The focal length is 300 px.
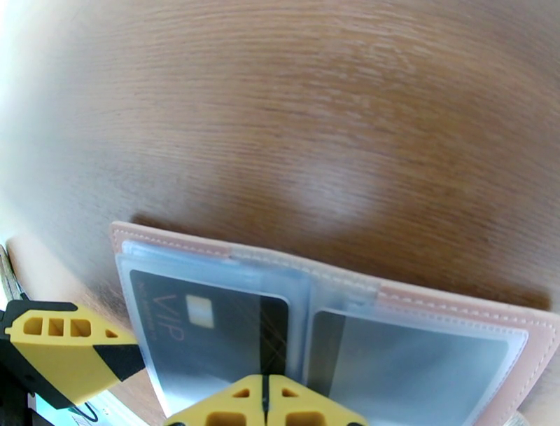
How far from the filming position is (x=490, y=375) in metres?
0.060

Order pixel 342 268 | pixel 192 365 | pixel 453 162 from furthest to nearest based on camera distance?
1. pixel 192 365
2. pixel 342 268
3. pixel 453 162

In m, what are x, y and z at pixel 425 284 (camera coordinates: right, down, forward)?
(0.037, 0.012, 0.064)

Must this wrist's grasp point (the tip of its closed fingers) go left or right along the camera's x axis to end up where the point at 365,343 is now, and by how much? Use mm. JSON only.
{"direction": "right", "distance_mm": 22}

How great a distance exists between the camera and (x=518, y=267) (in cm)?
5.1

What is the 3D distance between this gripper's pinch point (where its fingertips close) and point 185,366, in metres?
0.039

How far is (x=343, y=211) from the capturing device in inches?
2.71

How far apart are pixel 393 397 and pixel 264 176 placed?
0.076 m

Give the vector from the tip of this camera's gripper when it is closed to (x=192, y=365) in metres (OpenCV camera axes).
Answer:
(-0.034, 0.002, 0.012)

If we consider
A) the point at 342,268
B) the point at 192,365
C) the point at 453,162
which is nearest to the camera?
the point at 453,162

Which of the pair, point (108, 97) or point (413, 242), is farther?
point (108, 97)

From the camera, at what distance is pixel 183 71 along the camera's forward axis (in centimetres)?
7.5

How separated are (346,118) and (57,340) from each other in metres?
0.122

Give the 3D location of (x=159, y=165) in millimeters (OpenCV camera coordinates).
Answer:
(-38, -23, 90)

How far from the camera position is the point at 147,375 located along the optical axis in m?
0.154

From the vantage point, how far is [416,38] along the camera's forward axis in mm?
47

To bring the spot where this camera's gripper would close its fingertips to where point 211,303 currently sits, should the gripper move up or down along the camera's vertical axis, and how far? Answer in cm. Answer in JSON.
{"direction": "up", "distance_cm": 2.7}

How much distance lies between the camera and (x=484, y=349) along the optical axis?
2.33 inches

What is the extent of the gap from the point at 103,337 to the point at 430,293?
4.46 inches

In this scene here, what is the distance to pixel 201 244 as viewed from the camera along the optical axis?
0.087 m

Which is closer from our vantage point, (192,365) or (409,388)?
(409,388)

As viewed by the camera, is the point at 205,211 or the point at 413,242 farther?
the point at 205,211

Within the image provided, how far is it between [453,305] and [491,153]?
0.037 meters

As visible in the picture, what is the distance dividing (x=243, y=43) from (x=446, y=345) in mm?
95

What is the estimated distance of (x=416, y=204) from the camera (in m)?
0.060

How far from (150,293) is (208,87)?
7.0cm

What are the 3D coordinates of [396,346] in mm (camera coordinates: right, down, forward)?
(32, 30, 69)
